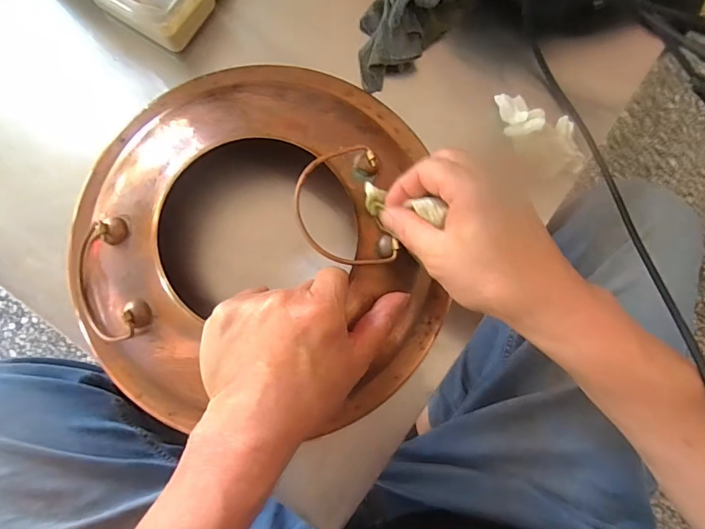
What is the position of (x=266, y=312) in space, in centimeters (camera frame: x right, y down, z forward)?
(-5.0, 2.8, 26.5)

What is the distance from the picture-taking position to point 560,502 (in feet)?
1.202

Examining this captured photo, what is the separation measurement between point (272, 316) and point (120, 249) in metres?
0.130

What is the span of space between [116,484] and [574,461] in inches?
15.03

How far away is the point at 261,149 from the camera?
0.393m

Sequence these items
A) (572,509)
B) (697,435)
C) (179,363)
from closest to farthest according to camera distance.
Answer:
(697,435) → (179,363) → (572,509)

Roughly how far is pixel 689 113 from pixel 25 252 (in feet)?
3.515

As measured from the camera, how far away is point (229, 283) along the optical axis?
0.347 metres

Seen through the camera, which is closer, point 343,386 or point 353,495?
point 343,386

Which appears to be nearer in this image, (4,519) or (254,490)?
(254,490)

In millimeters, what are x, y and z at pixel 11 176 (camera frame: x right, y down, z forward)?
(-268, -69, 354)

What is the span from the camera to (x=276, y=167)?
392 mm

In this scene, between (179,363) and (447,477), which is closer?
(179,363)

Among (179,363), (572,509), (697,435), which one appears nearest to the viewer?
(697,435)

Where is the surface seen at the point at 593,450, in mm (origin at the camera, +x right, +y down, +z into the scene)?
(200, 154, 377)

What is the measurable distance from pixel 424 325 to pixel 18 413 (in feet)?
1.088

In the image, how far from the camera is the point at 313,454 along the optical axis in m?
0.348

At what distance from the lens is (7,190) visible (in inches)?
13.88

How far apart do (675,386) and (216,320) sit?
10.10 inches

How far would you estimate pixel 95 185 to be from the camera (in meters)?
0.346

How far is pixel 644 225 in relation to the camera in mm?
390

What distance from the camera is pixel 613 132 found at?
858 mm
